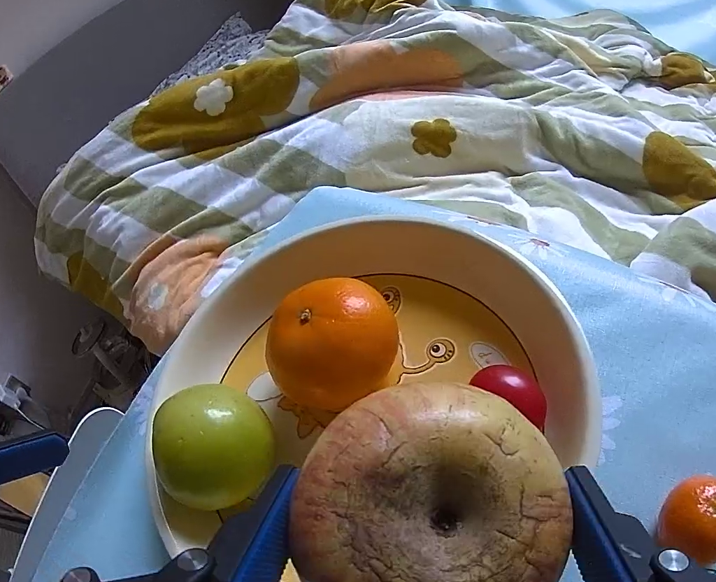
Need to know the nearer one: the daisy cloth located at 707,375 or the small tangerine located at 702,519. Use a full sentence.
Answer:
When the daisy cloth located at 707,375 and the small tangerine located at 702,519 are compared by distance to the camera, the closer is the small tangerine.
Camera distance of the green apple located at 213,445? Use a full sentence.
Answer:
The green apple located at 213,445 lies at roughly 15.2 cm from the camera.
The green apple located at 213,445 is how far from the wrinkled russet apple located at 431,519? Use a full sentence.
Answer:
distance from the wrinkled russet apple located at 431,519 to the green apple located at 213,445 is roughly 10.3 cm
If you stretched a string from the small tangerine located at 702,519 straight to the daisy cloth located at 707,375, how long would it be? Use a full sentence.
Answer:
Measured in 3D, the distance from the small tangerine located at 702,519 to the daisy cloth located at 707,375 is 8.6 cm.
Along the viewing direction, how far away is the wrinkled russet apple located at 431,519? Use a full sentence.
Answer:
Looking through the camera, the wrinkled russet apple located at 431,519 is about 8.0 cm away.
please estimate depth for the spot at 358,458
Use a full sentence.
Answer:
From the viewpoint of this photo, the spot at 358,458 is 8.5 cm away.
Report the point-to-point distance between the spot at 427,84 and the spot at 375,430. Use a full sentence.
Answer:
The spot at 427,84 and the spot at 375,430 are 73.7 cm apart.
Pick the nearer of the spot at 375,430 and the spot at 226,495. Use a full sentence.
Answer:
Comparing how far the spot at 375,430 and the spot at 226,495 are from the camera, the nearer is the spot at 375,430.
